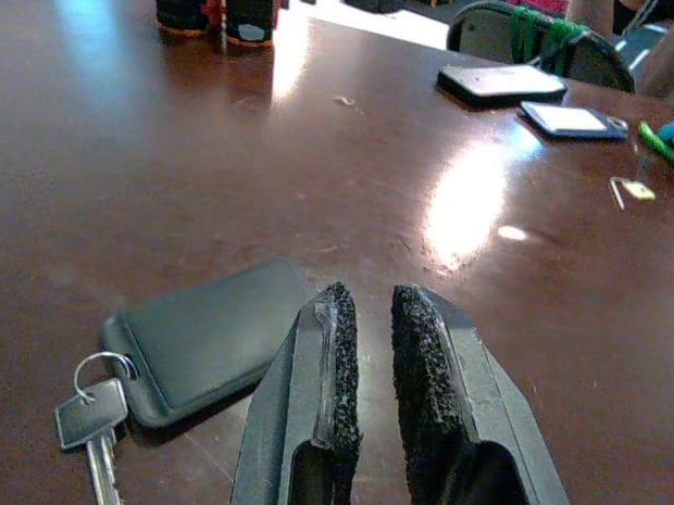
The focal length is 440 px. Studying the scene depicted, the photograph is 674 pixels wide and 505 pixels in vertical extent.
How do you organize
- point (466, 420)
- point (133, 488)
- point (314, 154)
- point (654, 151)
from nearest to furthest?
point (466, 420)
point (133, 488)
point (314, 154)
point (654, 151)

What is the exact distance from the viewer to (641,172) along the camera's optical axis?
0.458 meters

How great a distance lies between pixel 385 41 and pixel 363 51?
0.080m

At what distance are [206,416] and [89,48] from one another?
1.604 feet

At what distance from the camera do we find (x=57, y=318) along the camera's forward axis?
8.33 inches

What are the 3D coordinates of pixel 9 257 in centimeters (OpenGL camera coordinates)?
(-17.7, -0.3, -23.7)

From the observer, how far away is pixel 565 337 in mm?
255

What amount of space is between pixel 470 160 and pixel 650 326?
209 mm

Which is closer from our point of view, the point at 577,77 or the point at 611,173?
the point at 611,173

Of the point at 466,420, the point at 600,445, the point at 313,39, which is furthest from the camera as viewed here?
the point at 313,39

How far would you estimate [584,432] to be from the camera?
208 mm

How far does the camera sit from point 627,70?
69.2 centimetres

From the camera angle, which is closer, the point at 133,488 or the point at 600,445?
the point at 133,488

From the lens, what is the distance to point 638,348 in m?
0.257

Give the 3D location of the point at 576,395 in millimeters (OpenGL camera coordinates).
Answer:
(120, -72, -224)

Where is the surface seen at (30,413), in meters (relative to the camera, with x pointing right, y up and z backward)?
(-0.121, -0.064, -0.175)

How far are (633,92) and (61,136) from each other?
799 mm

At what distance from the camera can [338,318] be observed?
0.296 ft

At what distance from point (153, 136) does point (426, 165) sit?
23.5 centimetres

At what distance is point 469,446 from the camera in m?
0.067

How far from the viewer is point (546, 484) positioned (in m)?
0.062

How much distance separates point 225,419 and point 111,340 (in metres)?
0.065

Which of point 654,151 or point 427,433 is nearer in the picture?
point 427,433
